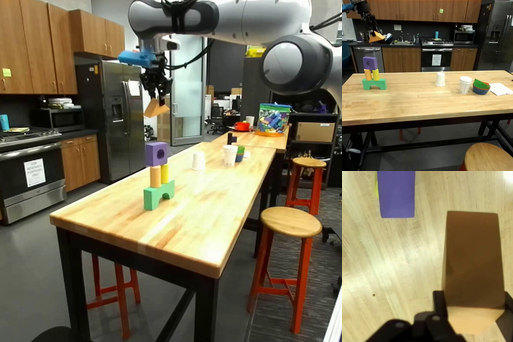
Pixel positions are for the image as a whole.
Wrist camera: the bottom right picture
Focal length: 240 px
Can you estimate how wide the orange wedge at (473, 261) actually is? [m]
roughly 0.040 m
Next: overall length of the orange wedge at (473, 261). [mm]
roughly 93 mm
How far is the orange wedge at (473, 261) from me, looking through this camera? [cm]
roughly 16.3 cm
